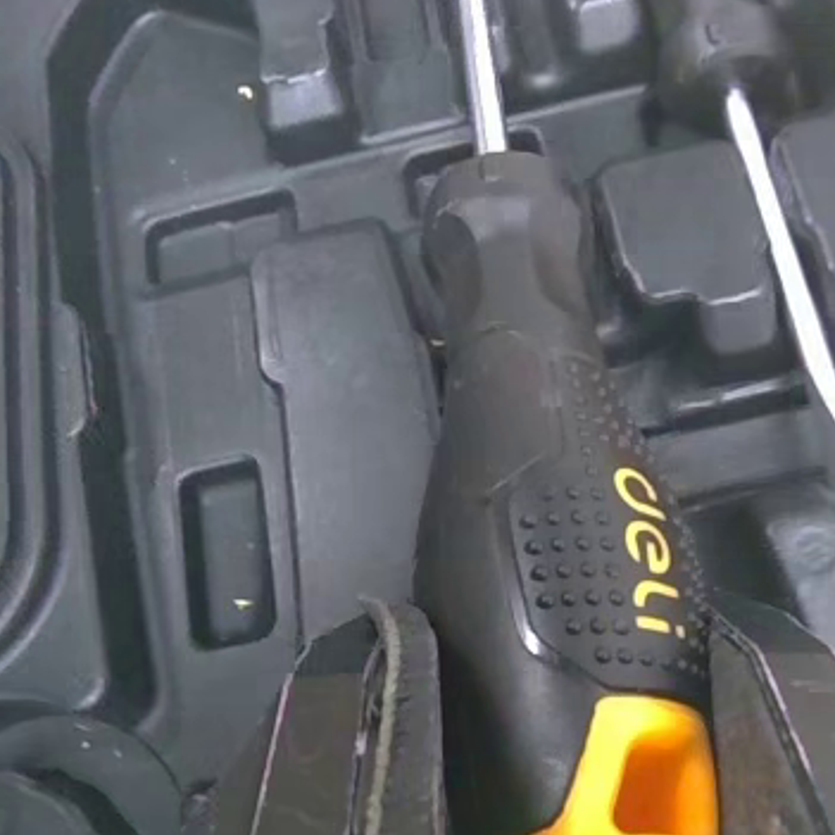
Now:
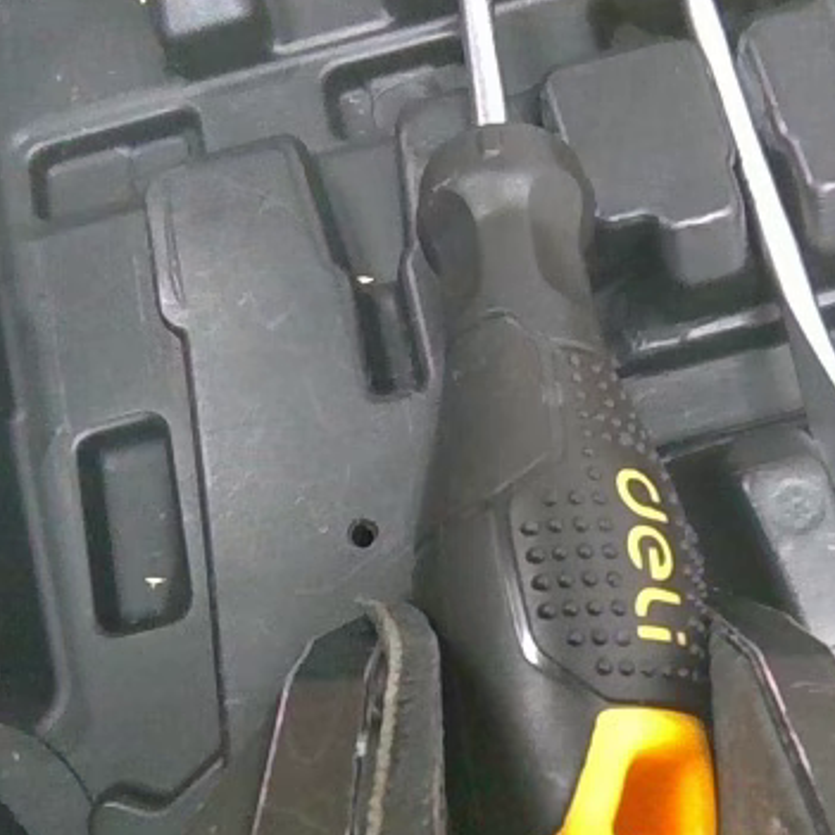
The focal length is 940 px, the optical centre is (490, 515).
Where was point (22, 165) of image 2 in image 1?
[139, 237]
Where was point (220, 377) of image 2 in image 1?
[310, 425]
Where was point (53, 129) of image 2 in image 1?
[167, 206]
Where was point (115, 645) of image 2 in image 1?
[207, 658]
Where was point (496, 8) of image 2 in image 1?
[556, 109]
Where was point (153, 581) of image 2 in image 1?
[241, 603]
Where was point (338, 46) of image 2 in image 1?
[417, 138]
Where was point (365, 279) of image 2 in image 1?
[437, 342]
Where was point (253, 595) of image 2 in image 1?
[334, 616]
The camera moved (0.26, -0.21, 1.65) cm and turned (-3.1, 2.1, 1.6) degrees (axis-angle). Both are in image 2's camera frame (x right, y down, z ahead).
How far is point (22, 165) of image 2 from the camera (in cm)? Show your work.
In image 1: (139, 237)
Lens distortion: small
Corrected for the turn = (139, 237) rotated by (3.1, -2.1, -1.6) degrees = (84, 187)
Parallax in x = 84 − 22 = 62 px
Pixels from centre = 84 − 490 = -406 px
Depth = (focal length × move right − pixels from centre × move ahead) ÷ parallax = (940 × 0.26 − (-406) × 1.65) ÷ 62 = (244.4 − (-669.9)) ÷ 62 = 914.3 ÷ 62 = 14.7 cm
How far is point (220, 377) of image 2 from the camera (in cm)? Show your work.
In image 1: (310, 425)
Lens distortion: small
Corrected for the turn = (310, 425) rotated by (3.1, -2.1, -1.6) degrees = (269, 378)
Parallax in x = 269 − 220 = 49 px
Pixels from centre = 269 − 490 = -221 px
Depth = (focal length × move right − pixels from centre × move ahead) ÷ parallax = (940 × 0.26 − (-221) × 1.65) ÷ 49 = (244.4 − (-364.65)) ÷ 49 = 609.05 ÷ 49 = 12.4 cm
